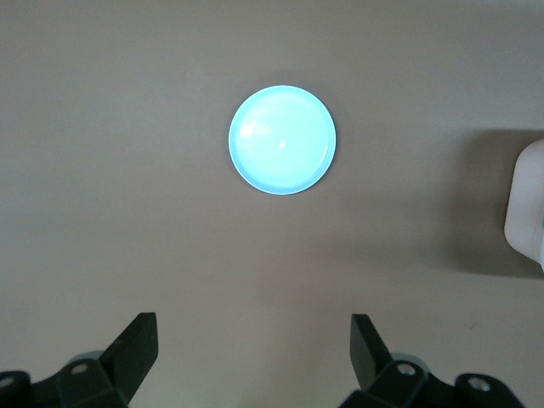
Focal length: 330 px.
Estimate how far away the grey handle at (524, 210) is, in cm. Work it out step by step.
Real span: about 17.5 cm
Edge pixels: (524, 149), (524, 255)
Span in pixels = 255 - 149 = 106 px
Depth = focal length * real span / span in pixels = 330 * 17.5 / 106 = 54.5 cm
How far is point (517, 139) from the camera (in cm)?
55.6
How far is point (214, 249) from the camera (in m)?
0.628
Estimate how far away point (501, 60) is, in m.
0.538
